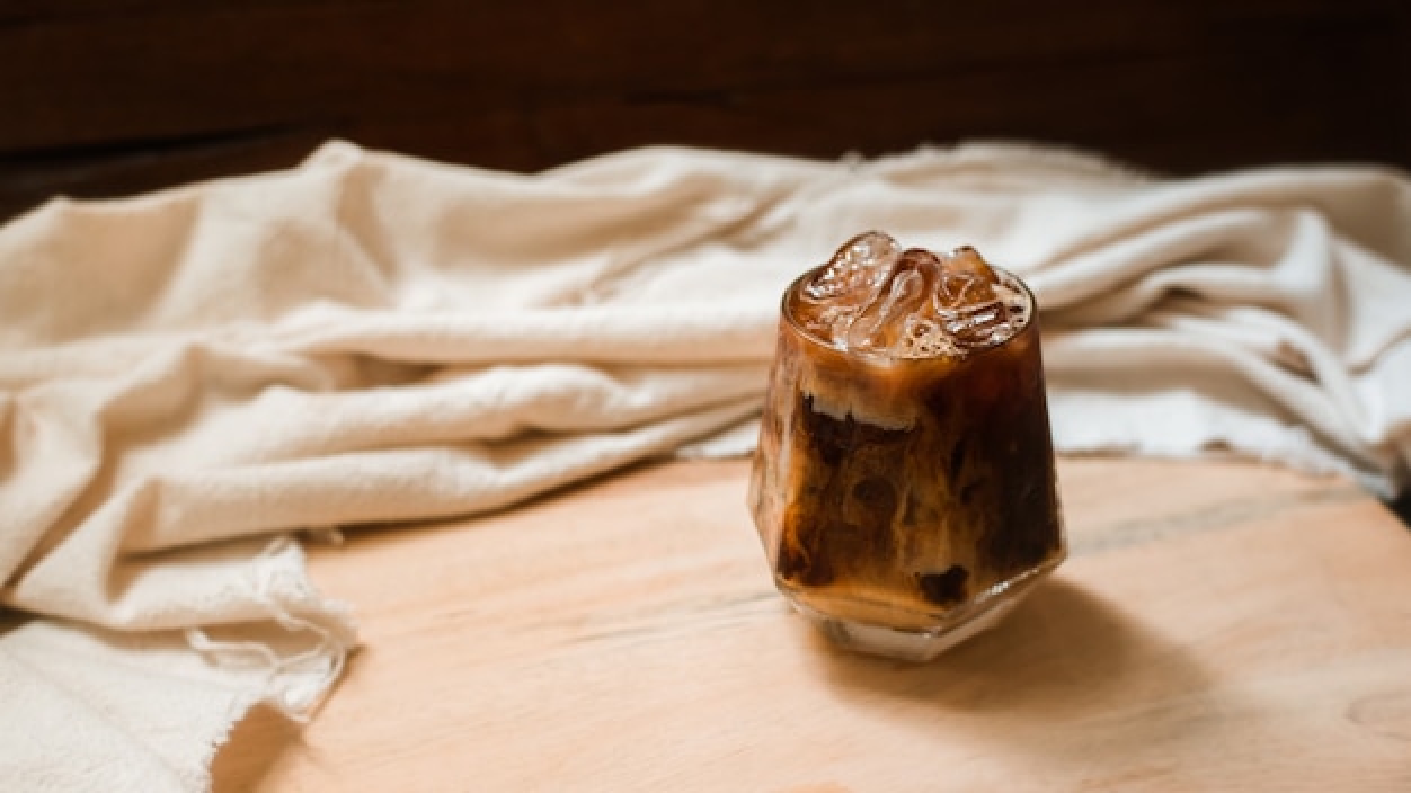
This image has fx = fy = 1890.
Q: real length of the glass rim? In mm, please. Number only.
A: 74
Q: Any idea how far the glass rim at <904, 359> is from the glass base at <925, 634>? In mm, please. Number only.
A: 88
Q: Depth reading at the ice cube at <895, 303>? In mm, please. Number only.
A: 540
